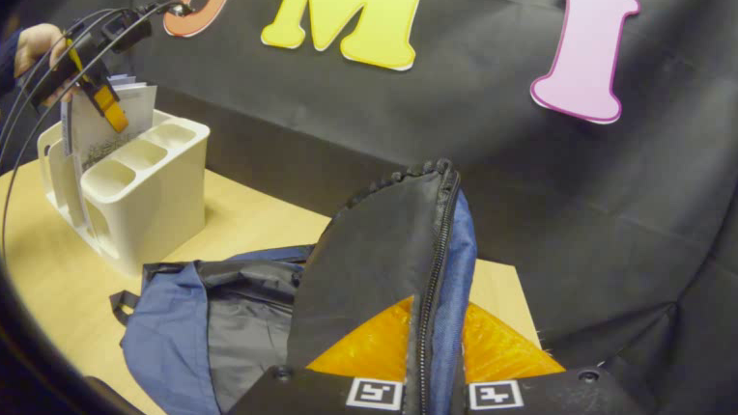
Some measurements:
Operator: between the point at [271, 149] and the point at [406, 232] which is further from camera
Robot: the point at [271, 149]
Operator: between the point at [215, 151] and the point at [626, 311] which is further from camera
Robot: the point at [215, 151]
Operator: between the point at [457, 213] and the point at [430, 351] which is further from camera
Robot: the point at [457, 213]
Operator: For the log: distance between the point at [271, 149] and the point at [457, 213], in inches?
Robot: ~23.1 inches
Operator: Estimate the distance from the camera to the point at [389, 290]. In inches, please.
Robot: ~5.7 inches
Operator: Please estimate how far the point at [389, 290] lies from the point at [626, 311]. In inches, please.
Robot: ~26.6 inches
